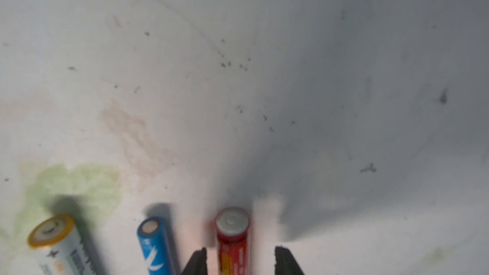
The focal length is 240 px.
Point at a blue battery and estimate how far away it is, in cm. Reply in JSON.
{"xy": [155, 256], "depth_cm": 9.1}
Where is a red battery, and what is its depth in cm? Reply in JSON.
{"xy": [232, 263], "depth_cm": 9.0}
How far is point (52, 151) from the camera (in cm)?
8.2
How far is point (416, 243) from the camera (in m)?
0.11
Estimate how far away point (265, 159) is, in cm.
8.6
